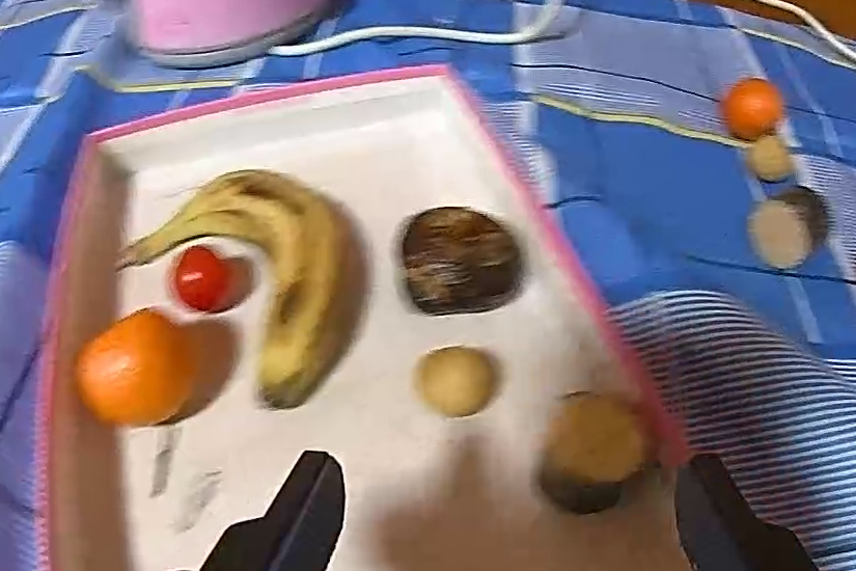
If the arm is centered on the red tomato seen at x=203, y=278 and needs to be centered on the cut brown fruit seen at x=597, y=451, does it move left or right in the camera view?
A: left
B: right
B
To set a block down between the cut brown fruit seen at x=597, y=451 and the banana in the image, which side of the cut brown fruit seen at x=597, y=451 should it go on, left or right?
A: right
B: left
B
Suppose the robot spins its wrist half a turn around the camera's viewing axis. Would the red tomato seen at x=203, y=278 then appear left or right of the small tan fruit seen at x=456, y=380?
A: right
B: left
A
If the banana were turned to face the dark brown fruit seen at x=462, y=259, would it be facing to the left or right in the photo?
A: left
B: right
B
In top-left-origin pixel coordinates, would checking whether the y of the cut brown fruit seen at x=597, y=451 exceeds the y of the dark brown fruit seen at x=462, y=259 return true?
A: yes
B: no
A
